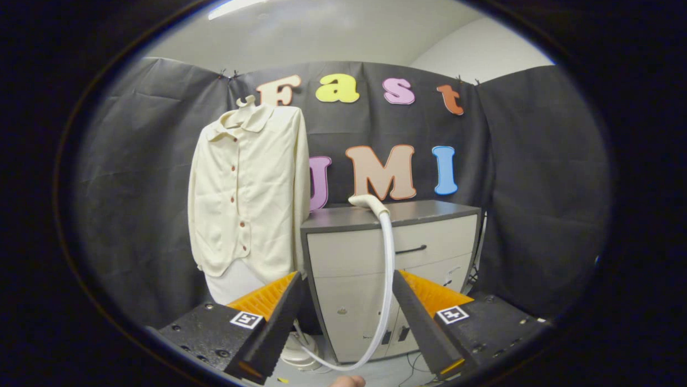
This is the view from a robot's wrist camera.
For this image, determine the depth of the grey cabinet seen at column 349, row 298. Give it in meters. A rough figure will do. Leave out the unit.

0.43

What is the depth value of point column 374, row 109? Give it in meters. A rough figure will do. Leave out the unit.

0.85

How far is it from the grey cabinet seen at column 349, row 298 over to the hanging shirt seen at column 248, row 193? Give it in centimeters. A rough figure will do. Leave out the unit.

44

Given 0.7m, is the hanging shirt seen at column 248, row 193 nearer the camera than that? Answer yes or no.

Yes.

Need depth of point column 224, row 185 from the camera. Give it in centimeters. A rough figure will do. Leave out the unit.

45

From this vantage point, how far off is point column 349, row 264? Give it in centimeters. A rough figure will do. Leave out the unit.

42

